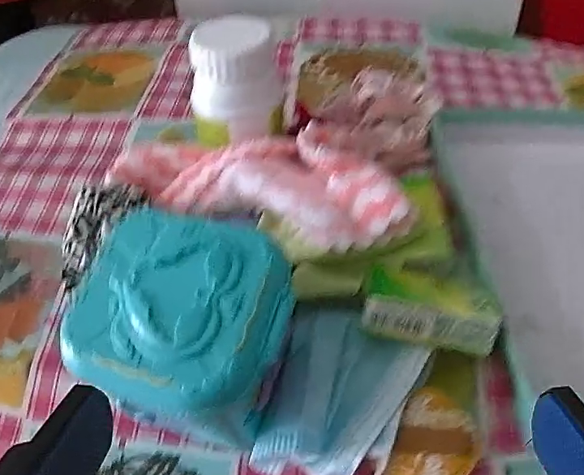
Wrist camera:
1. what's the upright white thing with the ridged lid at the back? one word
bottle
2. Which is at less depth: the blue face mask @ (338, 389) or the white-capped bottle @ (234, 80)?
the blue face mask
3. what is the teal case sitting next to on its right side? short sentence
The teal case is next to a folded light blue face mask.
4. how far away is the green tissue pack @ (431, 324) from the camera in this shot
(Unit: m)
approximately 0.216 m
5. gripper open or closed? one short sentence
The gripper is open.
